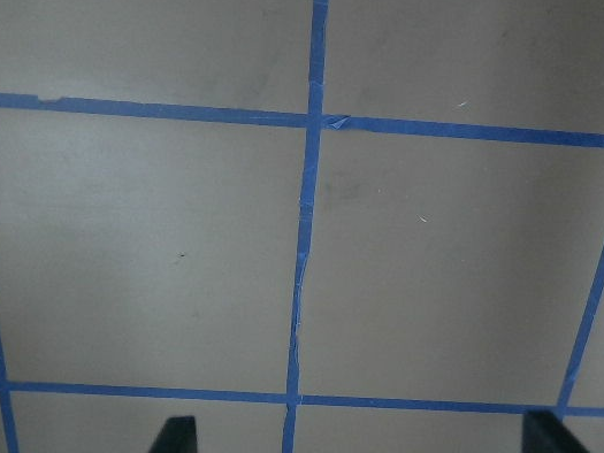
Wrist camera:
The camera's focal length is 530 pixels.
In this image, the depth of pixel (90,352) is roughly 440 millimetres.
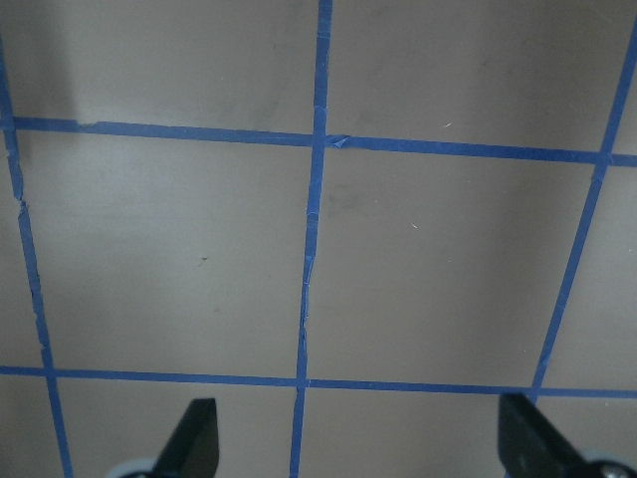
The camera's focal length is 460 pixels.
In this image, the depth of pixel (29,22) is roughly 333 millimetres.
